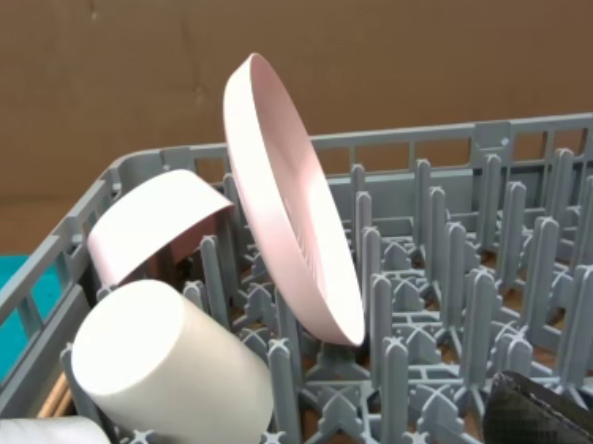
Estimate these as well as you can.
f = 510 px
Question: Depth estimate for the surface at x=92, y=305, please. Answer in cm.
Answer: 38.2 centimetres, roughly.

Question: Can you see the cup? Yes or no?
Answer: Yes.

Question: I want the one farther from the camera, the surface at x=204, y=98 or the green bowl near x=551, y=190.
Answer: There isn't a green bowl in this view.

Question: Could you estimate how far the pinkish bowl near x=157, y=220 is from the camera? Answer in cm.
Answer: Around 33.9 centimetres.

